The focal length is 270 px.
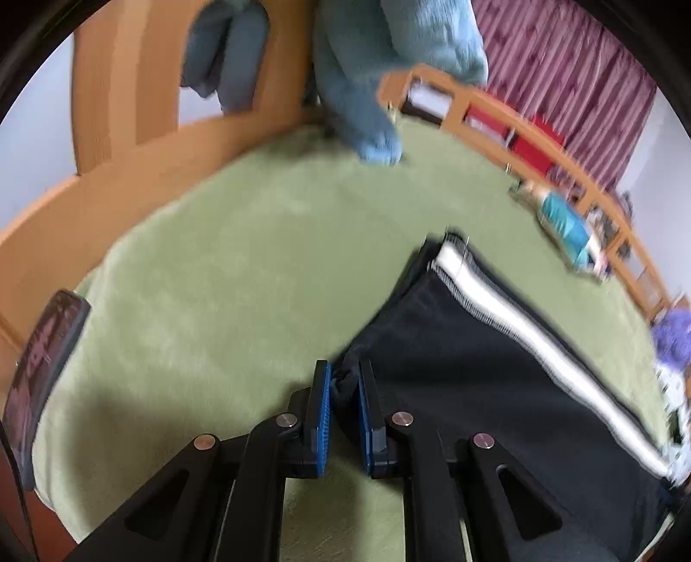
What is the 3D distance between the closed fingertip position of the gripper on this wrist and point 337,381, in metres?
0.02

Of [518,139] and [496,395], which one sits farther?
[518,139]

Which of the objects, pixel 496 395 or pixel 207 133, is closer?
pixel 496 395

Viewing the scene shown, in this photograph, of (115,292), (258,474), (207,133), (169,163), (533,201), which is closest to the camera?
(258,474)

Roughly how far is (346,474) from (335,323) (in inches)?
3.85

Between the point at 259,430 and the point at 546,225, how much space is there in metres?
0.78

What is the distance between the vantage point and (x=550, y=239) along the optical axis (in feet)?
1.77

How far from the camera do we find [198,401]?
116 mm

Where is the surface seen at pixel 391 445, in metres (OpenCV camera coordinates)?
(0.015, 0.042, 0.068)

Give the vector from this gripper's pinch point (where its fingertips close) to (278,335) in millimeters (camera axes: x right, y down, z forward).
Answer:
(-38, -14, 29)

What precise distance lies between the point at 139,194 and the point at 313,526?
0.29m

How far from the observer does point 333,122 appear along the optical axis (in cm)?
38.8

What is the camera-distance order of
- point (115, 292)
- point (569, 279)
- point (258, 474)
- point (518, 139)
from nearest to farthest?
1. point (258, 474)
2. point (115, 292)
3. point (569, 279)
4. point (518, 139)

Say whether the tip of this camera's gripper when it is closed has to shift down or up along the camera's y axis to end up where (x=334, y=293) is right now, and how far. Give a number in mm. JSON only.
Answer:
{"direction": "up", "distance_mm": 40}

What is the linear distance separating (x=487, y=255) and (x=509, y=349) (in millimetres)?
182

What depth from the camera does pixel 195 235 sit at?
7.25 inches

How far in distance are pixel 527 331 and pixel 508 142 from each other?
2157mm

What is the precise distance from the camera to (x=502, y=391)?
0.17m

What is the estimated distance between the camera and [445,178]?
0.50 meters

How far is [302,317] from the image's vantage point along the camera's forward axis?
17.4 cm

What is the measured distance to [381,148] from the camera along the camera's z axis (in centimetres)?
40.4

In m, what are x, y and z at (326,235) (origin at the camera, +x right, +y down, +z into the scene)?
(-0.013, -0.059, 0.237)

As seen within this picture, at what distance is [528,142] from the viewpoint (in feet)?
4.60

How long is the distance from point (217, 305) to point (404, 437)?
0.14 m

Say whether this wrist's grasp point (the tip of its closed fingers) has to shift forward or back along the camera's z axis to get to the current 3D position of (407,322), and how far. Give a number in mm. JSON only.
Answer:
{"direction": "forward", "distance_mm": 55}

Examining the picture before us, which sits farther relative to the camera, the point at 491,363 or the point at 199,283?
the point at 491,363

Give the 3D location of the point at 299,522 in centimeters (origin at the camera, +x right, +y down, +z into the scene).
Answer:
(-2.0, 10.7, 9.4)
